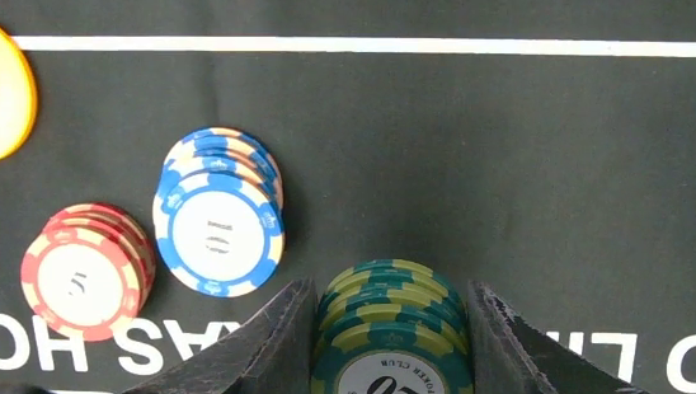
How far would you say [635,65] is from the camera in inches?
6.40

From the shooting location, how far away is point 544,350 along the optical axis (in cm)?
9.3

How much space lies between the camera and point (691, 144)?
0.17 metres

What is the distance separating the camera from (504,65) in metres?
0.17

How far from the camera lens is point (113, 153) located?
0.620 feet

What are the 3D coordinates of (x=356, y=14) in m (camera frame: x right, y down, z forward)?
(0.003, -0.055, 0.170)

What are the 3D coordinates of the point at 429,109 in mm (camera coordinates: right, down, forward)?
(26, -27, 173)

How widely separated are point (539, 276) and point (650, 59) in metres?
0.08

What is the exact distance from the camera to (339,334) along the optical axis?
0.356ft

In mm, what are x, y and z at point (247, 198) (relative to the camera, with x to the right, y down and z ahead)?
(-30, 1, 170)

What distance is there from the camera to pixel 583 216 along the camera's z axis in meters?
0.17

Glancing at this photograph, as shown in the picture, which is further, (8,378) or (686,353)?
(8,378)

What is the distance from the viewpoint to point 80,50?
18.3 cm

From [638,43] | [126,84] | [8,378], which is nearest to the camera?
[638,43]

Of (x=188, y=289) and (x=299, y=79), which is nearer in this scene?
(x=299, y=79)

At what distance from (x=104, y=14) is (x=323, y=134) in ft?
0.25

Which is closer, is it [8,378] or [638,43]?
[638,43]

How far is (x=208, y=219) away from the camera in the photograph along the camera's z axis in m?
0.17

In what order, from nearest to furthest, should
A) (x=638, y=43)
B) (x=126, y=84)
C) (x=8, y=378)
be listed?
(x=638, y=43), (x=126, y=84), (x=8, y=378)

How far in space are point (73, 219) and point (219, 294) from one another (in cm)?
5.5

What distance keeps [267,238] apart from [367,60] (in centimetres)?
6.3

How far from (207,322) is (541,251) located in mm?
119

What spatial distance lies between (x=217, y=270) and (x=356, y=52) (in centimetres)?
8.0
